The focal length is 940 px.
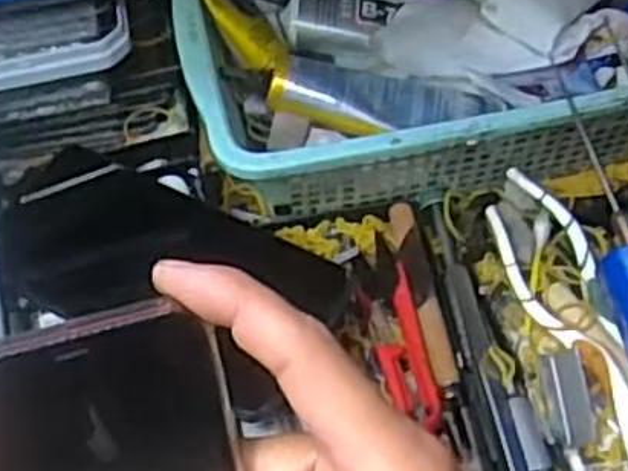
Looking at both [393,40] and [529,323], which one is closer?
[529,323]

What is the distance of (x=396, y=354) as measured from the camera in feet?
1.322

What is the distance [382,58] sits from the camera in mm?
481

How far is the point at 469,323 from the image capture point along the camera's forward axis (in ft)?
1.335

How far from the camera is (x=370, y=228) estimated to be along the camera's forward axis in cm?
44.7

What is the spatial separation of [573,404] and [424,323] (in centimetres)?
7.1

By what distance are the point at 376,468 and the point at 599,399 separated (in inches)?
6.98

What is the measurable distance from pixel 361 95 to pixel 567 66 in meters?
0.105

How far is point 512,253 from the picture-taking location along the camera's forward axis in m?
0.414

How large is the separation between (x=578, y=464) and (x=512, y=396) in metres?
0.036

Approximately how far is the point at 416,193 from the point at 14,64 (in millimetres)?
198

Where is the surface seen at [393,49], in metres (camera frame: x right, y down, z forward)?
(0.041, -0.095, 0.481)

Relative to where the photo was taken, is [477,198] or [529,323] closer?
[529,323]

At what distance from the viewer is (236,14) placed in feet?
1.498

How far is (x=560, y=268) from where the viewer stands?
42.6 cm

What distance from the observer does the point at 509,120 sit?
1.318ft

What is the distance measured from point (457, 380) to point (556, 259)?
0.267 feet

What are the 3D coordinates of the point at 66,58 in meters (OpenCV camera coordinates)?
(-0.117, -0.084, 0.448)

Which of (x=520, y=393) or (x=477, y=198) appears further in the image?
(x=477, y=198)

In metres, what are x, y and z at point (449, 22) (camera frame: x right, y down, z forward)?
(0.070, -0.110, 0.481)

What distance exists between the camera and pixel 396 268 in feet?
1.404
